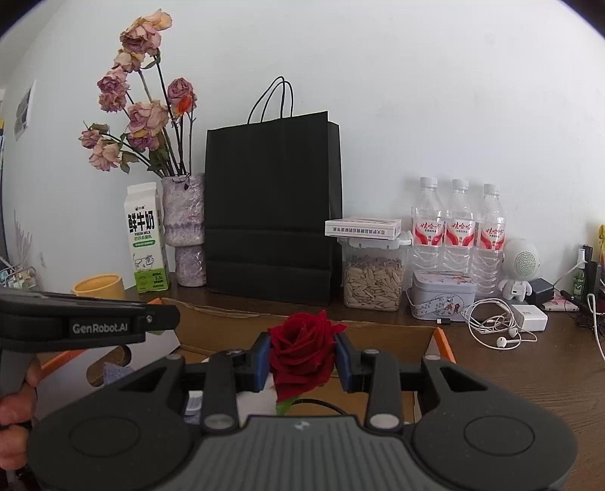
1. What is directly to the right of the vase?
It is a large black paper bag with handles.
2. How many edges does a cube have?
Twelve edges
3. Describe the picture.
A gripper holds a red rose in front of an open cardboard box on a dark wooden table, with a vase of flowers, a black bag, bottles and other items behind it.
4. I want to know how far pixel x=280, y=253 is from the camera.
48.8 cm
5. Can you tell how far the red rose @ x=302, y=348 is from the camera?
12.7 cm
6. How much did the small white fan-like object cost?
I can't tell its price from the photo.
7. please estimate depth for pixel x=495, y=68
35.5 cm
